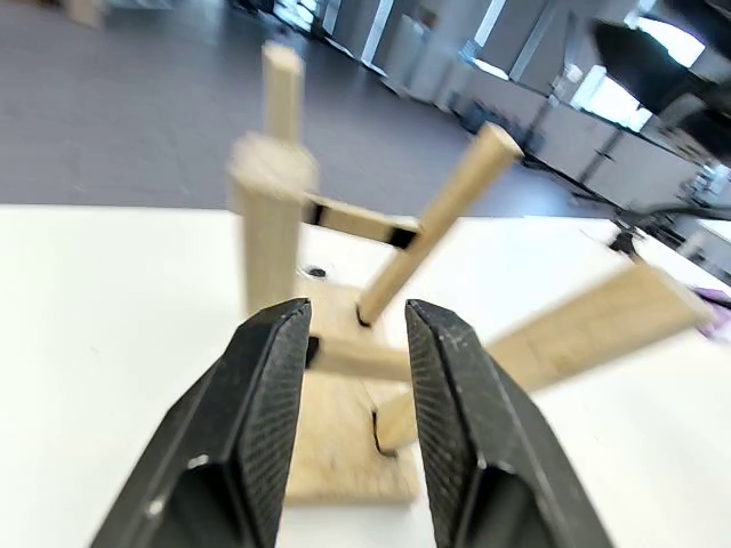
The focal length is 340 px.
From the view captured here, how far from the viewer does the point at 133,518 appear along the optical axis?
0.214 feet

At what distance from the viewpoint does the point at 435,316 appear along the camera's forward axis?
0.079 meters

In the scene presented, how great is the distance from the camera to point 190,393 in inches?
2.61

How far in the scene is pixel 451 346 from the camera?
70 mm

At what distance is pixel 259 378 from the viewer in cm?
6.4

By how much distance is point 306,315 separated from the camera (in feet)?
0.292
